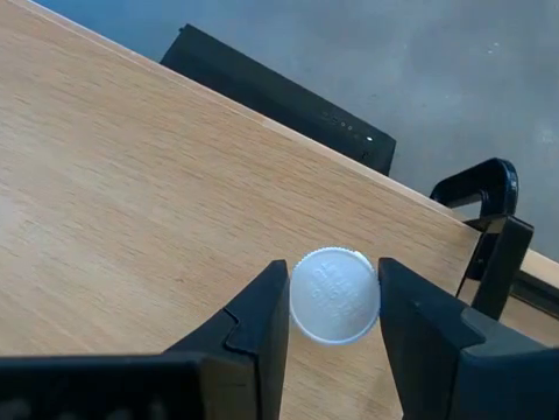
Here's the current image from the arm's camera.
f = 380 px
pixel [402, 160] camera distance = 118.0 centimetres
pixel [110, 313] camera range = 16.4 centimetres
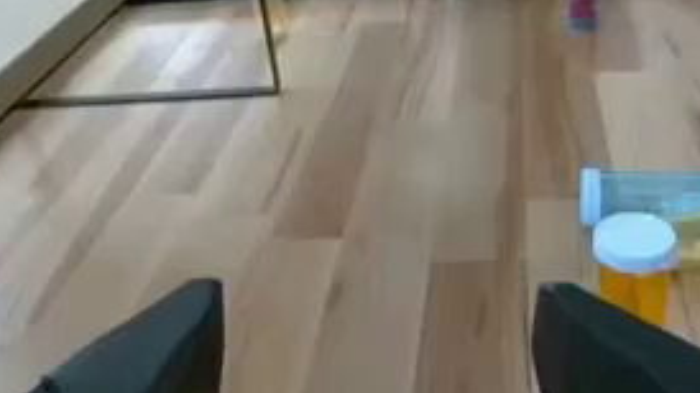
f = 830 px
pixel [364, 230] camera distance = 40.7 centimetres
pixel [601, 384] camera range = 8.9 centimetres
